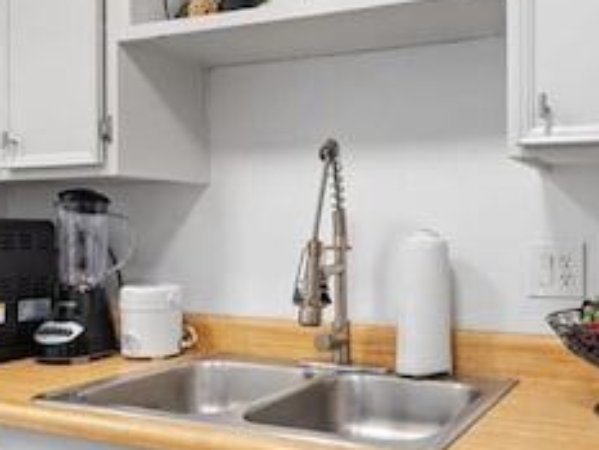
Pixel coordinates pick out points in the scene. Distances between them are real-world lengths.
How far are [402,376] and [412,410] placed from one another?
78mm

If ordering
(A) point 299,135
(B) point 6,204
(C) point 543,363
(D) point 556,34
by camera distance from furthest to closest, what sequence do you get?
(B) point 6,204 → (A) point 299,135 → (C) point 543,363 → (D) point 556,34

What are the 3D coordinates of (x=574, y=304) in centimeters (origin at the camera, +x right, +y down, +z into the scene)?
(63, 18, 144)

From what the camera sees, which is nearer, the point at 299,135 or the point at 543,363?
the point at 543,363

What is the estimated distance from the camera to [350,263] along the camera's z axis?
1730mm

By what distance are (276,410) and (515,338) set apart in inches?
21.5

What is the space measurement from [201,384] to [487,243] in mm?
804

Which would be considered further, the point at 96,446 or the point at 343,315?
the point at 343,315

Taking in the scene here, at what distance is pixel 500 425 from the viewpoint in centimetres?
111

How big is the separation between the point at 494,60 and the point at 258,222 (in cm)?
75

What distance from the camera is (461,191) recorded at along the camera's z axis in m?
1.58

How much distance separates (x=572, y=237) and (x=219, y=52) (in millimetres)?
991

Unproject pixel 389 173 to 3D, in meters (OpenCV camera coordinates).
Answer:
(0.24, -0.12, 1.68)

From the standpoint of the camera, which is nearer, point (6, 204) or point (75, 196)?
point (75, 196)

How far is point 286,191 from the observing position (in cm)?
184

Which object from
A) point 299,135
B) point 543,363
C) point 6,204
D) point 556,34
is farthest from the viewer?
point 6,204

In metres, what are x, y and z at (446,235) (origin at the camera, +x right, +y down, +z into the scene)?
(0.37, 0.03, 1.60)

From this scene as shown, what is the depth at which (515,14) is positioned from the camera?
120 cm

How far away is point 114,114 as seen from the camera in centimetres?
175

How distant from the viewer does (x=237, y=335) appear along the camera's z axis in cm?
186

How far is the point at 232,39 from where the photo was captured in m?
1.67

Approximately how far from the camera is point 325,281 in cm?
162

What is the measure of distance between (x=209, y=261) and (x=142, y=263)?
237mm
